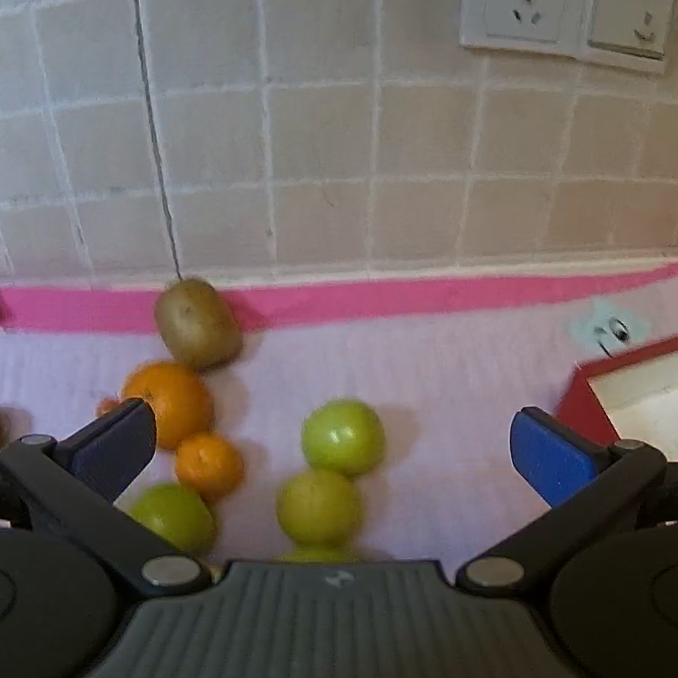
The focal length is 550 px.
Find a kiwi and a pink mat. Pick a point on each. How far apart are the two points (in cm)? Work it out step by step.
Kiwi: at (197, 324), depth ≈ 37.6 cm
Pink mat: at (407, 365), depth ≈ 39.8 cm
Offset across the image ≈ 15.3 cm
Depth offset = 39.8 − 37.6 = 2.2 cm
Total distance = √(offset across the image² + depth offset²) = √(15.3² + 2.2²) = 15.5 cm
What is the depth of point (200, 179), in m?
0.39
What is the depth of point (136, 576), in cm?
5.3
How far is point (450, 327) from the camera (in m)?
0.42
